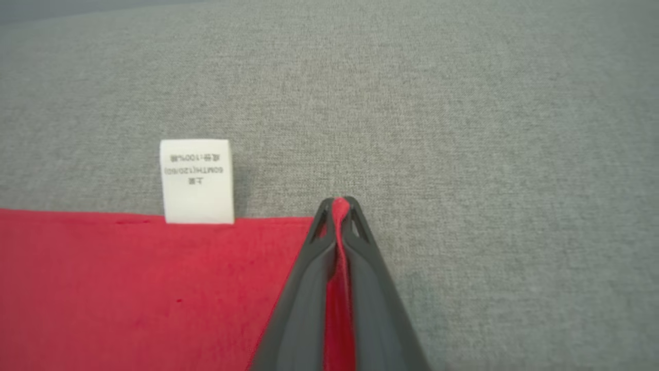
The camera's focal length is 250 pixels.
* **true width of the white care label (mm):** 28
